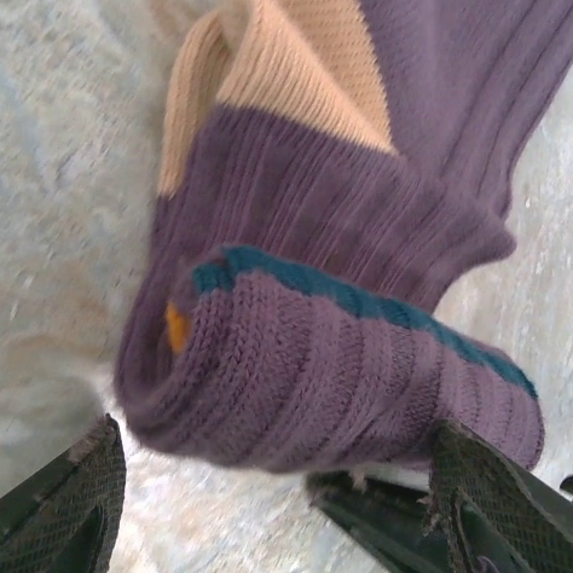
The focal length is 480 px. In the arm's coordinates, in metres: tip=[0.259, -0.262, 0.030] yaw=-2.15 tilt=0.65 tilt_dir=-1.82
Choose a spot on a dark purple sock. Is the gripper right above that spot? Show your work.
Dark purple sock: pixel (335, 356)
Where the gripper would land: (279, 448)
Error right in the image ≈ 0.003 m
Error up in the image ≈ 0.023 m
Image right, in the arm's axes = (cos(yaw), sin(yaw)) = (cos(-2.15), sin(-2.15)) = (-0.547, -0.837)
Image up, in the arm's axes = (-sin(yaw), cos(yaw)) = (0.837, -0.547)
Move = error right × image right + error up × image up = 0.003 × (-0.547, -0.837) + 0.023 × (0.837, -0.547) = (0.018, -0.015) m
Goal = tip + move = (0.259, -0.262) + (0.018, -0.015) = (0.277, -0.277) m
Distance to move = √(0.018² + (-0.015)²) = 0.023 m
Lined up (within 0.02 m)? 0.023 ≥ 0.02, so no
